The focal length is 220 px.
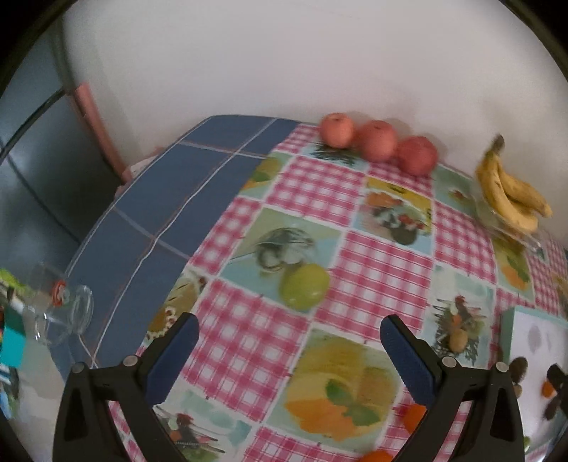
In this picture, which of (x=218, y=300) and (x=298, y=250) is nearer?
(x=218, y=300)

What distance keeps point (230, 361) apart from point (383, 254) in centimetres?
20.4

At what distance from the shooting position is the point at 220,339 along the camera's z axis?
203mm

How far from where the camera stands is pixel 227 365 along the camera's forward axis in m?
0.188

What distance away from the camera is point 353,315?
0.209m

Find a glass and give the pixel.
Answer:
[67,313]

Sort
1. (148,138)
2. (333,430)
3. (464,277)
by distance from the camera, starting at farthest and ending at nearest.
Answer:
(148,138) → (464,277) → (333,430)

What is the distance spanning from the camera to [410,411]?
13.2cm

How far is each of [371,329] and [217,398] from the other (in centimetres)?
16.9

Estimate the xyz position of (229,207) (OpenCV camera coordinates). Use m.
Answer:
(-0.082, -0.059, 0.295)

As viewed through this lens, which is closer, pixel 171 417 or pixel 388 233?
pixel 171 417

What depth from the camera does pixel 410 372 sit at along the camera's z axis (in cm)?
6.9

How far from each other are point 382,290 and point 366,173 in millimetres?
191

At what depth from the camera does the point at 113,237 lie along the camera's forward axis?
28.7 centimetres

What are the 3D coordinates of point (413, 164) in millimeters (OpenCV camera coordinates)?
(201, -137, 288)

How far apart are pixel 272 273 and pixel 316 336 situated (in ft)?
0.272

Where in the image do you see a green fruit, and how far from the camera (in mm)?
(305, 286), 198 mm

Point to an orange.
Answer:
(378, 457)

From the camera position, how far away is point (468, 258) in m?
0.220

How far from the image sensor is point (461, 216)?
0.263 metres
